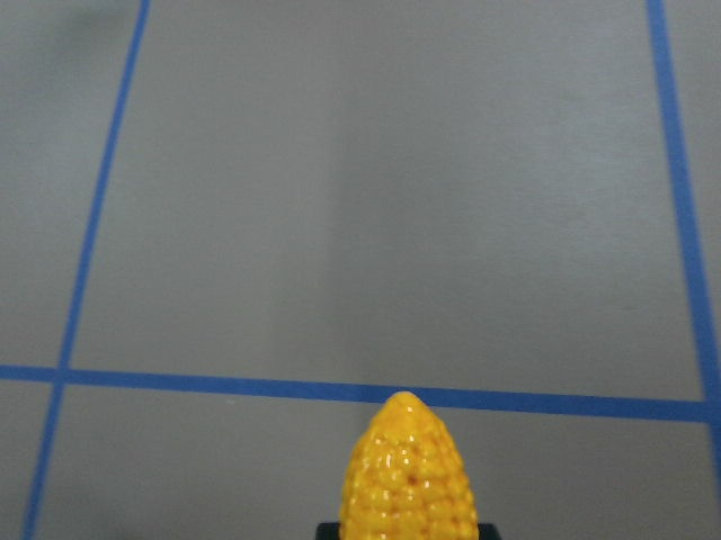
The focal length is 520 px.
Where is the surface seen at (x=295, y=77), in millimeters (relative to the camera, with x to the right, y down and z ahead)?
(-47, -139, 376)

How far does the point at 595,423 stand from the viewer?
258mm

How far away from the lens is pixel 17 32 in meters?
0.477

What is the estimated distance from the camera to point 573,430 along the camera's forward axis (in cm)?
25.9

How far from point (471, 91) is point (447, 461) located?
0.847 feet

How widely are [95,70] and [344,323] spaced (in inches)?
12.44

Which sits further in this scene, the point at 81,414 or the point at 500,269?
the point at 81,414

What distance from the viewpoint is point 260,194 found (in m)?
0.352

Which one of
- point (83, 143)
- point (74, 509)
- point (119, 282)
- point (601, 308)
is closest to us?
point (601, 308)

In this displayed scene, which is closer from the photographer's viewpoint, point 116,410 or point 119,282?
point 116,410

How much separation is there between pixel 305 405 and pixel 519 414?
4.64 inches

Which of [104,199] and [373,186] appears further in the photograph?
[104,199]

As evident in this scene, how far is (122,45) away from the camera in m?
0.434

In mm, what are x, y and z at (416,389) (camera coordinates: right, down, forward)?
(30, 67, 285)

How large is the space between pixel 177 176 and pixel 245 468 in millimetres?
208

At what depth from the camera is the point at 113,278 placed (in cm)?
36.1

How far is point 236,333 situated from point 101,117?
224 mm

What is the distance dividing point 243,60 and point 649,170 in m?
0.290

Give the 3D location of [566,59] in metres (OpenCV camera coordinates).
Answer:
(0.129, -0.132, 0.326)

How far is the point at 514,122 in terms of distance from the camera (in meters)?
0.321

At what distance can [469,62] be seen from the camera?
34.3 centimetres

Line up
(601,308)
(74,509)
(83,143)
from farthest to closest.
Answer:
(83,143)
(74,509)
(601,308)

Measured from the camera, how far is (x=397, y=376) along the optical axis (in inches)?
11.43
